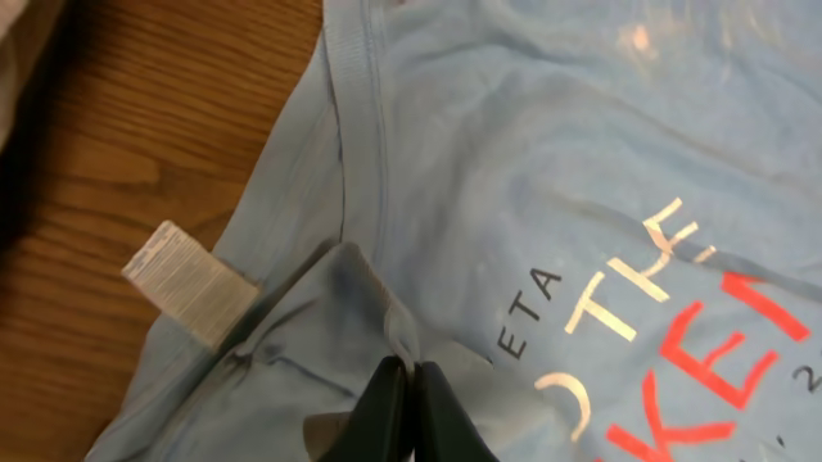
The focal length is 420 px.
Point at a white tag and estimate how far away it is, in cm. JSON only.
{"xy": [184, 280], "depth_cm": 16.0}
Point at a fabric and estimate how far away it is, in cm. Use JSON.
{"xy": [552, 152], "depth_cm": 17.6}
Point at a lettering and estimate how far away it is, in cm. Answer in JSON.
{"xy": [558, 379], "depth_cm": 17.9}
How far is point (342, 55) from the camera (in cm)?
16.0
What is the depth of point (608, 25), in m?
0.176
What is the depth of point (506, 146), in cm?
17.3
